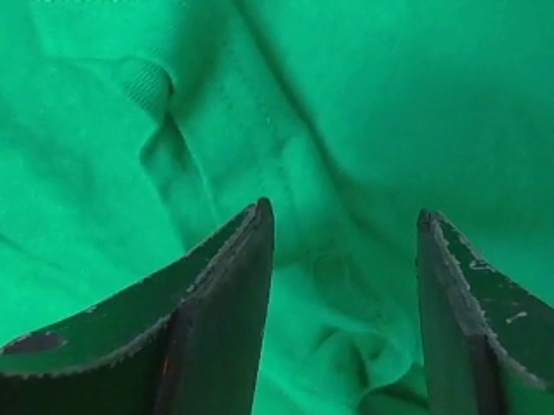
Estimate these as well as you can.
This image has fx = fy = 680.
whats closer to the camera point (219, 273) or point (263, 197)

point (219, 273)

whats closer to the camera point (435, 249) or point (520, 26)

point (435, 249)

whats closer to the camera point (40, 297) or point (499, 13)

point (499, 13)

Taking 300 mm as the threshold, is point (91, 113) beyond it from the camera? Write 1 for yes and 0 for no.

0

